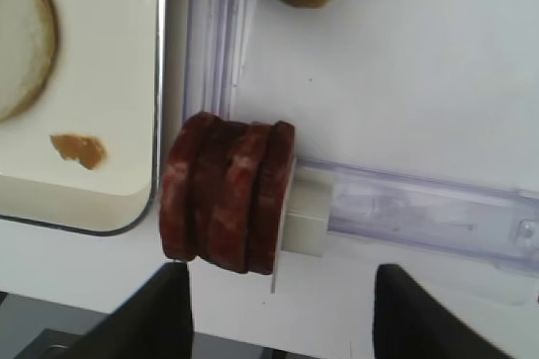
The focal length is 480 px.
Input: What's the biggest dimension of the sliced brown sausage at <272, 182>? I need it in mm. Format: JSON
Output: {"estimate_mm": 58}
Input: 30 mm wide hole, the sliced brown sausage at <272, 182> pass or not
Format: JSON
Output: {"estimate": true}
